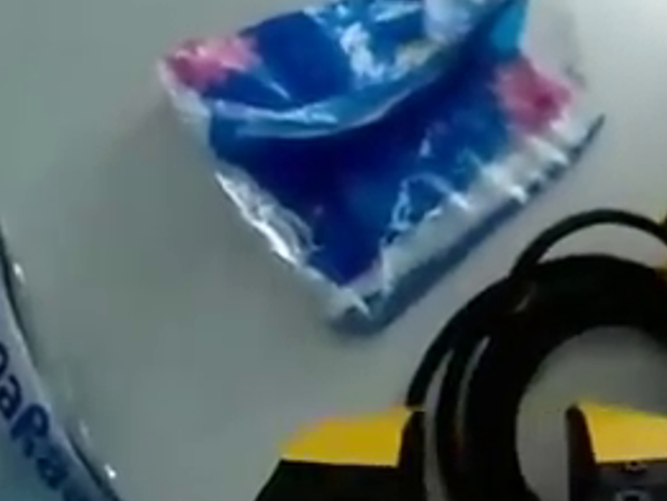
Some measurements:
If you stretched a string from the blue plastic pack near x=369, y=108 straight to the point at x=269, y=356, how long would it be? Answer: 7.5 cm.
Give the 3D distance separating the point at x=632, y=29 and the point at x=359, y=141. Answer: 17.6 cm.
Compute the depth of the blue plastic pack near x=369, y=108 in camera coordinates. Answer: 15.3 cm.
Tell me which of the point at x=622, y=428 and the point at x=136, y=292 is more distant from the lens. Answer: The point at x=136, y=292.
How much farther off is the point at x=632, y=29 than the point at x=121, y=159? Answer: 5.9 cm.
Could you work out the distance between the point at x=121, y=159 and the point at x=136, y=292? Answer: 4.6 cm.
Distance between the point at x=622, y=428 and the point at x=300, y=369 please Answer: 8.4 cm.
